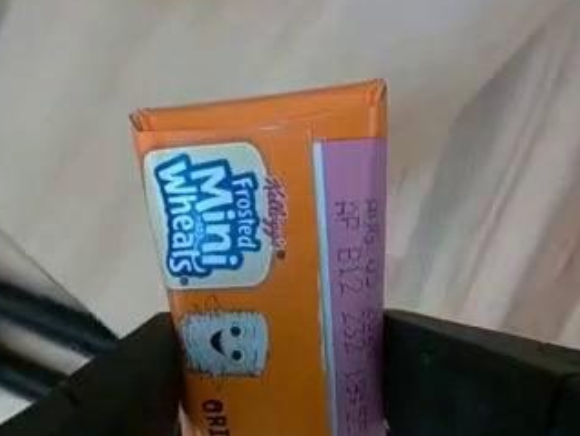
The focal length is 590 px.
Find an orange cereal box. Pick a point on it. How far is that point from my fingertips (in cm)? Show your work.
Where the fingertips would meet: at (275, 340), depth ≈ 11.0 cm
Orange cereal box: at (265, 165), depth ≈ 8.9 cm
Forward = object depth - fingertip depth = 8.9 - 11.0 = -2.1 cm
Right of the fingertips ≈ -0.3 cm
Down from the fingertips ≈ -3.0 cm
Total distance = √(forward² + right² + down²) = √((-2.1)² + (-0.3)² + (-3.0)²) = 3.7 cm
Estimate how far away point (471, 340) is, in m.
0.083
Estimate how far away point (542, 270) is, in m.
0.294
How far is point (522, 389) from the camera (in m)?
0.065
